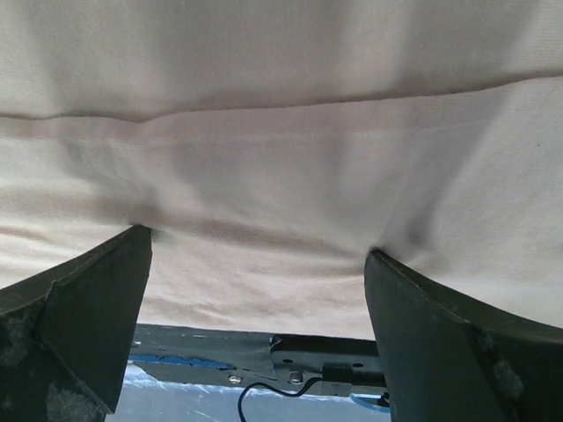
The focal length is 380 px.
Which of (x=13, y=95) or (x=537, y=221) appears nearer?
(x=13, y=95)

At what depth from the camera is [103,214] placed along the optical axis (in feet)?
0.466

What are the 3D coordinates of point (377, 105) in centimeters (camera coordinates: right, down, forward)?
(2.5, -2.8, 10.2)

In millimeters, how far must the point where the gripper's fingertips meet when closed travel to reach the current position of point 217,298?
47

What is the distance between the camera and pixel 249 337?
8.72 inches

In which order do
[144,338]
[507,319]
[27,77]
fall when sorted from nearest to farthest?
[507,319]
[27,77]
[144,338]

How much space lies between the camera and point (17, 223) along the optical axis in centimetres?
15.1

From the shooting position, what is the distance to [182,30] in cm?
9.0

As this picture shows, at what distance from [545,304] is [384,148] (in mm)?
115

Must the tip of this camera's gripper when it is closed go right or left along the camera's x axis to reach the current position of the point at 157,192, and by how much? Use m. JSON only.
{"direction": "left", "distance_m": 0.033}

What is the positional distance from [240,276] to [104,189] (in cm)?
6.8

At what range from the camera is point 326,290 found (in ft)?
0.559

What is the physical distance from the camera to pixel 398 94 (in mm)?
100

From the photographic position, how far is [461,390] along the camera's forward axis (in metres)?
0.078

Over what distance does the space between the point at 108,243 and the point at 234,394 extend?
243mm

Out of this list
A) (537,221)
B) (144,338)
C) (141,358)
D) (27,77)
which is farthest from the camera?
(141,358)

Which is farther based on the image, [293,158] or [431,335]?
[293,158]

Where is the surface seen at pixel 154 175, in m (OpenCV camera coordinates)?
(-0.042, -0.012, 0.123)

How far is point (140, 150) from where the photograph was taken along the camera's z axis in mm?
116

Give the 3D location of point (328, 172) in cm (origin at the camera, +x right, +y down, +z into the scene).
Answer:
(1.4, -1.2, 12.0)

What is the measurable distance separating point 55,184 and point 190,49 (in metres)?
0.075

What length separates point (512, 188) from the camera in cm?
12.2

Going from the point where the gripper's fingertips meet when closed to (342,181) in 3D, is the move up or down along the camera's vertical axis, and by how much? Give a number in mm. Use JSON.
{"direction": "up", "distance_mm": 27}

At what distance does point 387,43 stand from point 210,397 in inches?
12.62

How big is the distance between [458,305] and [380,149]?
47 mm

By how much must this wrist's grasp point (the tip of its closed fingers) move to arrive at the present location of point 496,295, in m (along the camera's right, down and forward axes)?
(0.100, 0.018, 0.014)

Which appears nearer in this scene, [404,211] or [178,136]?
[178,136]
